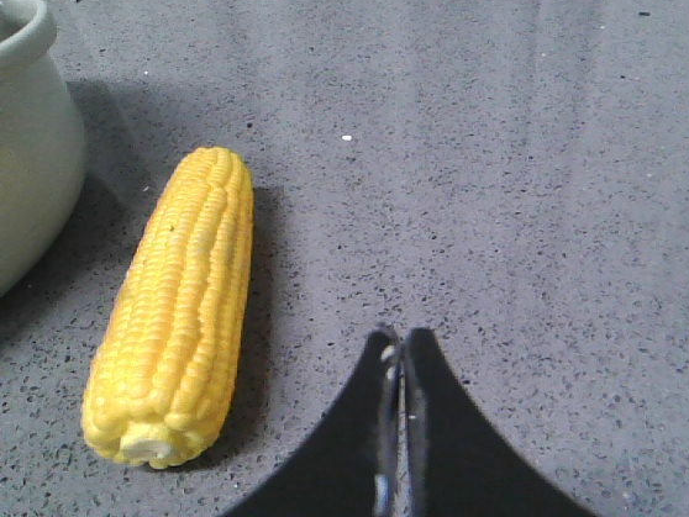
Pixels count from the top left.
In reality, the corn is 2 in wide.
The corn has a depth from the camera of 9 in.
